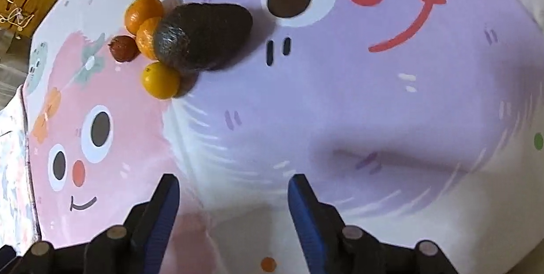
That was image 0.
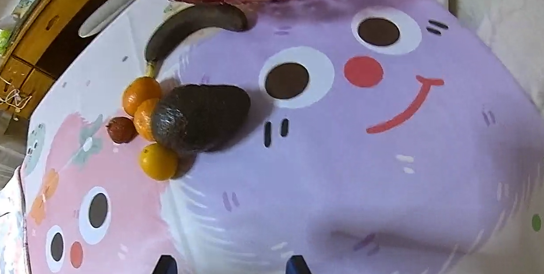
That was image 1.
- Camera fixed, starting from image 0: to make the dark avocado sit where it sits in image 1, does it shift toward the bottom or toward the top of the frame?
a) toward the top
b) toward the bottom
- b
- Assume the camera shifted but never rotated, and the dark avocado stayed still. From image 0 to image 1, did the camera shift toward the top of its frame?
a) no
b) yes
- b
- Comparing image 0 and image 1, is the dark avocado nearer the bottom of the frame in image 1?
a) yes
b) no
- a
